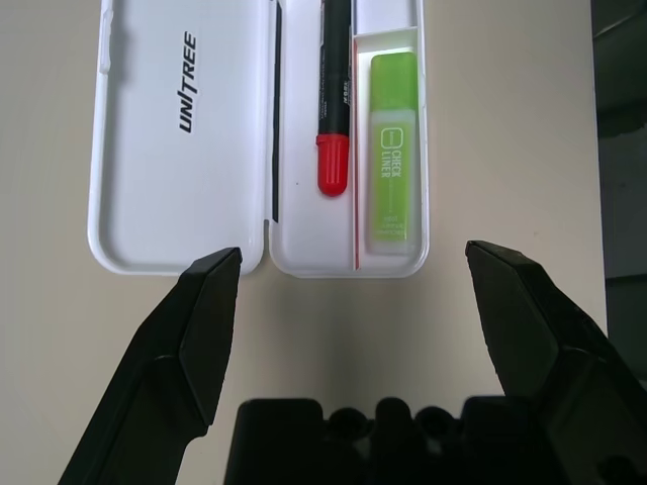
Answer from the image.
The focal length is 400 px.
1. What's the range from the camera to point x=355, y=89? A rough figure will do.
9 inches.
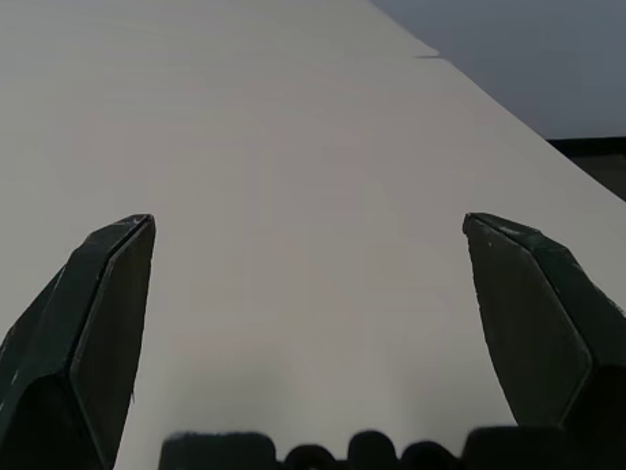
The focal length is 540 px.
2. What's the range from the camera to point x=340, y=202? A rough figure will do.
11 inches.
